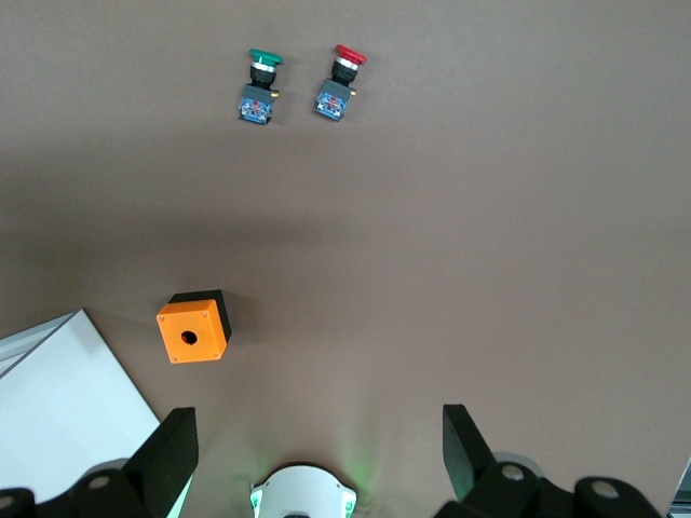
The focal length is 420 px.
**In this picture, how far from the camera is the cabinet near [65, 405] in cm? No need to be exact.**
53cm

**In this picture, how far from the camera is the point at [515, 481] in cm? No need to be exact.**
10cm

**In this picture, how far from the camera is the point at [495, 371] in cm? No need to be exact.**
66cm

